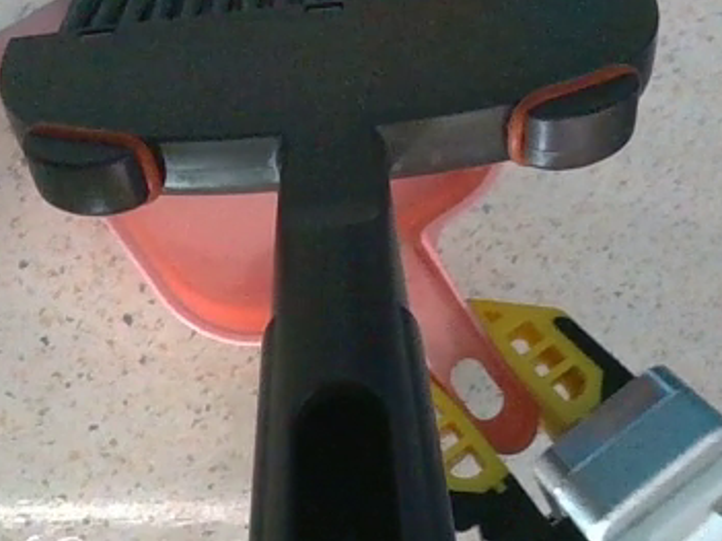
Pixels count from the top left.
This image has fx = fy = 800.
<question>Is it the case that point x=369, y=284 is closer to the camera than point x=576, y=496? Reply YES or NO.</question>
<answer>YES</answer>
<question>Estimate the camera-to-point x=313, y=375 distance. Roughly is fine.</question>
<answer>Somewhere near 0.10 m.</answer>
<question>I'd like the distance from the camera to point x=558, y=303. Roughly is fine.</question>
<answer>The depth is 0.38 m.</answer>
